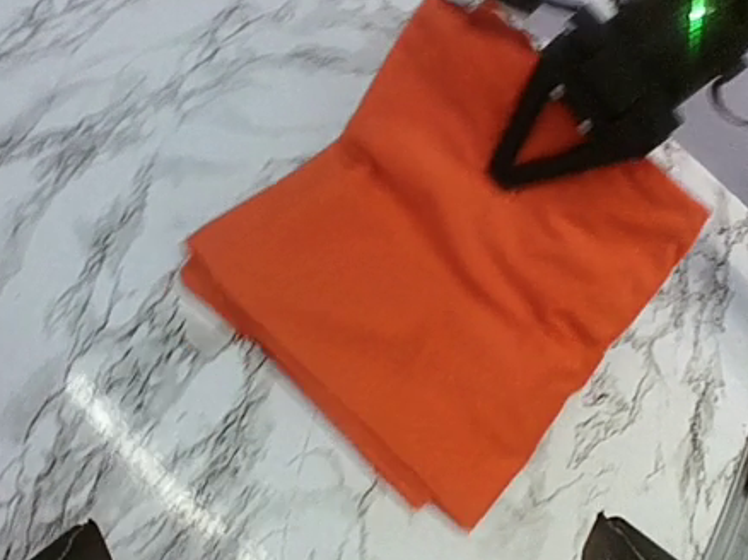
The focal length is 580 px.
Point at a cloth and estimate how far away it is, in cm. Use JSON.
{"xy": [439, 308], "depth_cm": 31.3}
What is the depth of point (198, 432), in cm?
27.1
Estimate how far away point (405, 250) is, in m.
0.325
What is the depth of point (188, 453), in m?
0.265
